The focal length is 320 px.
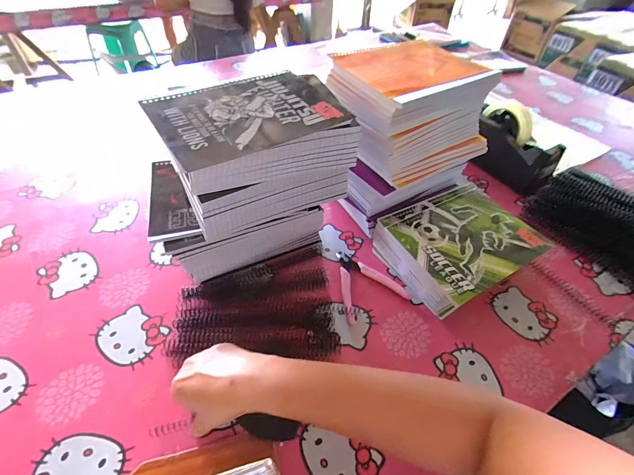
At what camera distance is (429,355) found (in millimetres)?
417

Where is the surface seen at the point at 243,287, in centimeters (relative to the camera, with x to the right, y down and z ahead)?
(-10.6, 7.2, 46.5)

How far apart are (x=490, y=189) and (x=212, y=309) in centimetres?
57.7

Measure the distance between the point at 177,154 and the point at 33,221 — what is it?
0.435m

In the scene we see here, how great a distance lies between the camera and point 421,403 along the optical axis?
28.2 cm

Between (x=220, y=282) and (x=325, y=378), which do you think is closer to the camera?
(x=325, y=378)

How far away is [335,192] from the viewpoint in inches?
17.58

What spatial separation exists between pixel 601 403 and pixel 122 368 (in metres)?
1.152

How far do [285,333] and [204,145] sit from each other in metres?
0.254

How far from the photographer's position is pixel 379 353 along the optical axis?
1.362 ft

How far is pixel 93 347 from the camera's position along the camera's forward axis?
0.408 m

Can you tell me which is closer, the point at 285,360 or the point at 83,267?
the point at 285,360

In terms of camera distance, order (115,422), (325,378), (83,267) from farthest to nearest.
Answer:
(83,267), (115,422), (325,378)

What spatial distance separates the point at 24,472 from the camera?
322mm

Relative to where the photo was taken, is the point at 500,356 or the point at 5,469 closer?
the point at 5,469

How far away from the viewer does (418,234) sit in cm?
47.3

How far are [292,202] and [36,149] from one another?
69.0 cm

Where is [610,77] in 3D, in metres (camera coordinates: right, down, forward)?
(1.315, -0.719, 1.447)

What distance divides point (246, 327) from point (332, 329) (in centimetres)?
11.4

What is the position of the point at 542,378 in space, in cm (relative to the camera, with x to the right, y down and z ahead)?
(28.2, 17.7, 40.3)

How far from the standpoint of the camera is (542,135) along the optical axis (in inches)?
32.56

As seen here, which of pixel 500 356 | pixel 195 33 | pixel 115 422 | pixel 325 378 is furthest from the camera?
pixel 195 33

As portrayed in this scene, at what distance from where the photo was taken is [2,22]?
138.6 cm
